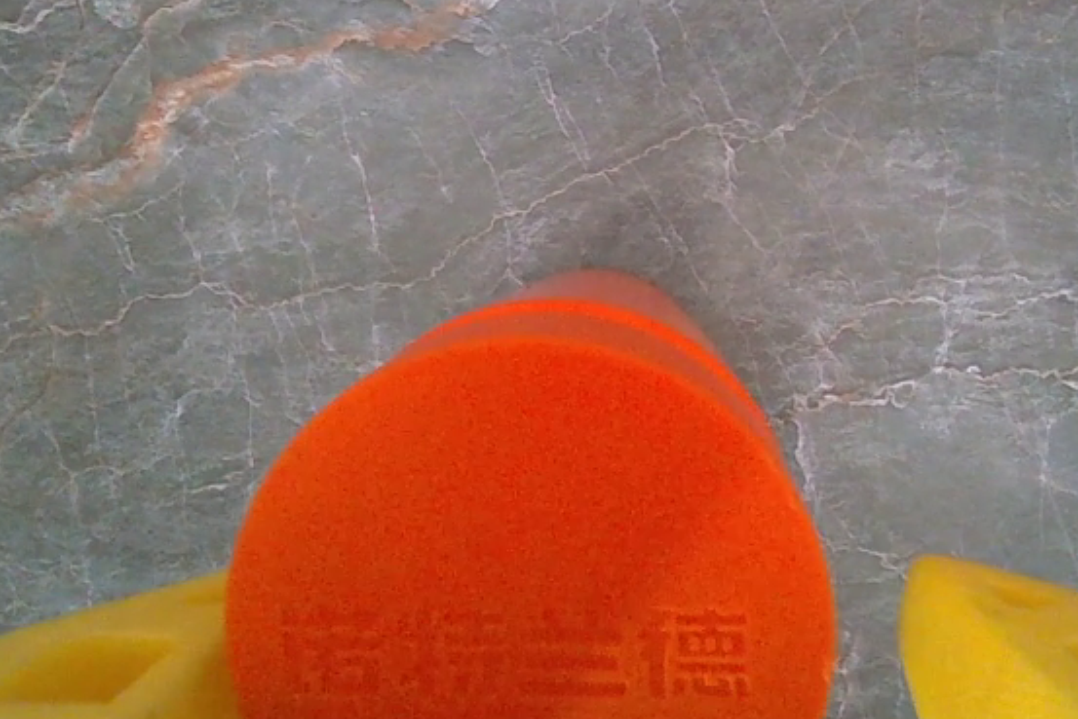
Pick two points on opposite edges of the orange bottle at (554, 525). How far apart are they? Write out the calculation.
Actual size ~ 4.9 cm
Opposite edges: (244, 525), (809, 525)
Size in pixels = 809 - 244 = 565 px
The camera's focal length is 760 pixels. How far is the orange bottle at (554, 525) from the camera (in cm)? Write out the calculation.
Depth = focal length * actual size / size in pixels = 760 * 4.9 / 565 = 6.6 cm
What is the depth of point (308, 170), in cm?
16.8
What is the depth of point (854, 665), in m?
0.173
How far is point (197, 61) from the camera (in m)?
0.167
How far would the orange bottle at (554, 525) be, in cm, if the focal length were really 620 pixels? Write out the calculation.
Depth = focal length * actual size / size in pixels = 620 * 4.9 / 565 = 5.4 cm
